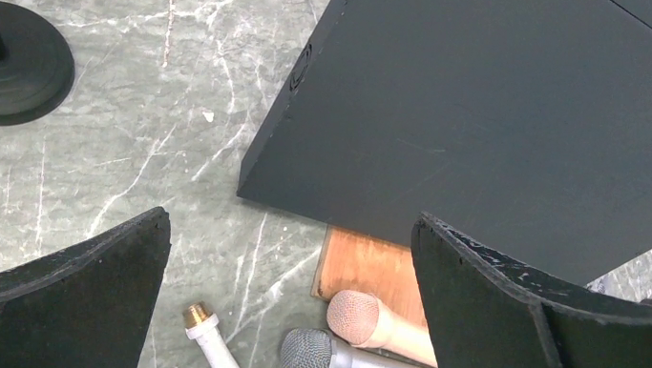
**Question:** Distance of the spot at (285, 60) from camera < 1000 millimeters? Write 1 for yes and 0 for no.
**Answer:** 1

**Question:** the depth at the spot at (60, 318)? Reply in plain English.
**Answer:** Roughly 81 millimeters.

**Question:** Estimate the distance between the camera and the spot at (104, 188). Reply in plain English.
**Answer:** Maybe 345 millimeters.

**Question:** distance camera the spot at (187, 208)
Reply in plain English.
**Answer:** Close to 375 millimeters.

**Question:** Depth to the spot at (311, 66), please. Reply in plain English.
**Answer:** 275 millimeters or so.

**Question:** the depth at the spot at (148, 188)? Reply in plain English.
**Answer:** About 363 millimeters.

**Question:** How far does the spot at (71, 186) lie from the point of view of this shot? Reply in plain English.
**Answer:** Around 334 millimeters.

